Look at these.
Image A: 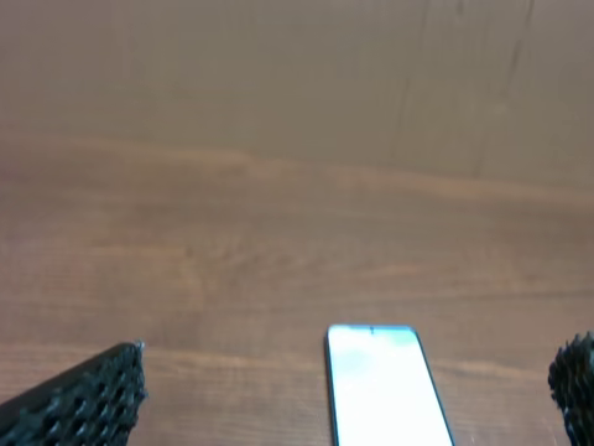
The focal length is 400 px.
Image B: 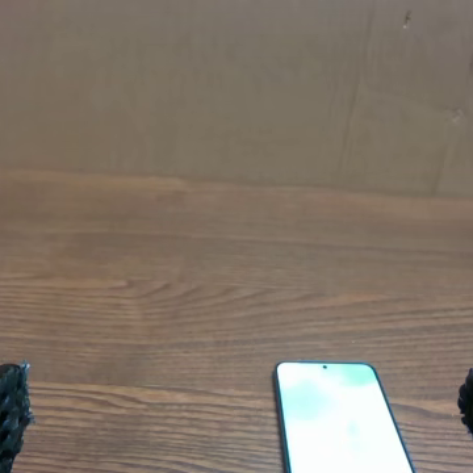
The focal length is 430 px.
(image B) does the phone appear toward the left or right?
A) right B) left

A)

